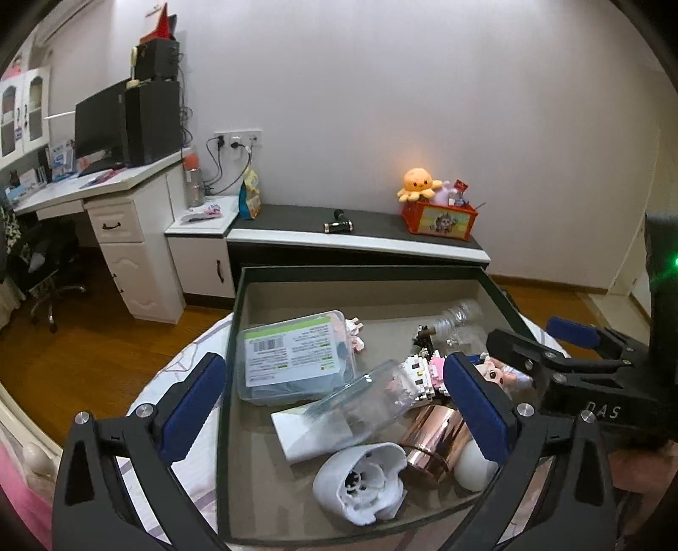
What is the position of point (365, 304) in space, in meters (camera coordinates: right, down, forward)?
(0.036, 0.028, 0.285)

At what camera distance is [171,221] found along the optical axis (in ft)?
3.258

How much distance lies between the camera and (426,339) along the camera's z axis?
0.246 m

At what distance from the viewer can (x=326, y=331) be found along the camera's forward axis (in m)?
0.185

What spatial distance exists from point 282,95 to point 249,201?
52.1 cm

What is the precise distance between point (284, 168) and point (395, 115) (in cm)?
59.2

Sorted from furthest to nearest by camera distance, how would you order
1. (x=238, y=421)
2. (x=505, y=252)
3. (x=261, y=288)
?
(x=505, y=252) > (x=261, y=288) > (x=238, y=421)

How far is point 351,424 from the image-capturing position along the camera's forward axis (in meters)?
0.151

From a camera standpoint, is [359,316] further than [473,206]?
No

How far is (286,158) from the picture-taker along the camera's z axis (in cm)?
114.7

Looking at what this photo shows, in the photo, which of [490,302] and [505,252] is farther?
[505,252]

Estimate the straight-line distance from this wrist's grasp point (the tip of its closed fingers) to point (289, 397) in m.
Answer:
0.073

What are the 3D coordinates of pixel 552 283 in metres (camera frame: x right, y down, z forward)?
(1.842, 0.040, 1.613)

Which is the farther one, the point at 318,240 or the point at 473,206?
the point at 473,206

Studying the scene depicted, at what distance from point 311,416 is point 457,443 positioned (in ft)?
0.347

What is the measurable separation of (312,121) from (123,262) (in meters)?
1.051

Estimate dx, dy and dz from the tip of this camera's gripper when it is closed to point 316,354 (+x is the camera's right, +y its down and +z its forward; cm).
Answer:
(-1.1, 1.8, 4.6)

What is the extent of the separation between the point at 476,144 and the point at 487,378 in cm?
132.7

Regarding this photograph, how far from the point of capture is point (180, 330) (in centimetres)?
108.0

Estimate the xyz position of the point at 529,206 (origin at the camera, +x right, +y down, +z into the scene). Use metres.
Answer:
(1.229, -0.454, 1.246)

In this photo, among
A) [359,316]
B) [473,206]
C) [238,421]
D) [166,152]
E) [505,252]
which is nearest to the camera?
[238,421]

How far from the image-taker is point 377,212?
1.299m

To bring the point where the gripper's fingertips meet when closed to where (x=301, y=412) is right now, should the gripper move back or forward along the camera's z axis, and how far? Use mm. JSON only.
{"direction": "forward", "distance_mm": 39}

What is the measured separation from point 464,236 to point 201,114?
143.2 cm

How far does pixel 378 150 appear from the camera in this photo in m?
1.126

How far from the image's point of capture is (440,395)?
18.1 centimetres

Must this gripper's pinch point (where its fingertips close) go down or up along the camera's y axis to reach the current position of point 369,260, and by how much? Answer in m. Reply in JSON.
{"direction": "up", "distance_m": 0.110}
